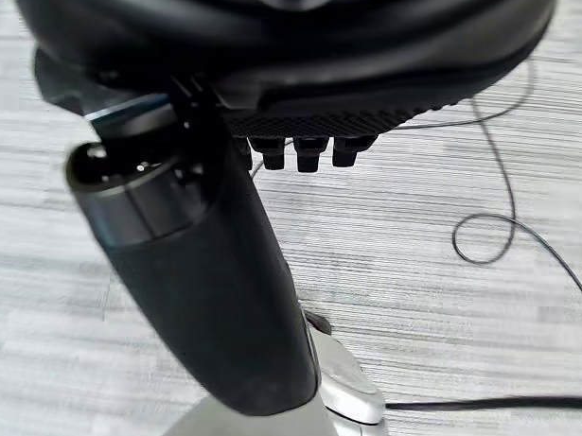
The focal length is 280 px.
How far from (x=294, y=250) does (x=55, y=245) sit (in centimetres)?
56.5

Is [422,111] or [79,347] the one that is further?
[79,347]

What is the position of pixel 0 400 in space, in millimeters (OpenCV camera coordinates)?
(-660, 415, 620)

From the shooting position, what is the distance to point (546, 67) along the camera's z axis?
69.5 cm

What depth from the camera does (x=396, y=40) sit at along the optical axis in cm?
5.1

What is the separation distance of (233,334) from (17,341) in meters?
0.872

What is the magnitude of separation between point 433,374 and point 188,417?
2.033 feet

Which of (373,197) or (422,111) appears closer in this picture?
(422,111)

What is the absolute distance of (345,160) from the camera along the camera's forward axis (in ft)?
0.462

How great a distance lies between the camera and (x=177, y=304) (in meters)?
0.063

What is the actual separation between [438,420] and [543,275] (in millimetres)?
381

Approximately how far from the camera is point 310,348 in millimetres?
99

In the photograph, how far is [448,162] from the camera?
2.173 ft

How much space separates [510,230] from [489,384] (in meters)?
0.329

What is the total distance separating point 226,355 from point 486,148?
782 mm

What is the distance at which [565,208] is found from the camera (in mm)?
635

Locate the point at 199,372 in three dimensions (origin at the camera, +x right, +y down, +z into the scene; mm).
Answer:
(-23, 39, 72)

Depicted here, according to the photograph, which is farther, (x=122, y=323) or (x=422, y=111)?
(x=122, y=323)

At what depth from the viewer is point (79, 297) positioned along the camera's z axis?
64.8cm

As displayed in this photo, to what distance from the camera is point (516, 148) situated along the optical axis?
26.13 inches

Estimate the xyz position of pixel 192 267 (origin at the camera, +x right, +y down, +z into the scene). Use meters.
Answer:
(-0.021, 0.010, 0.060)
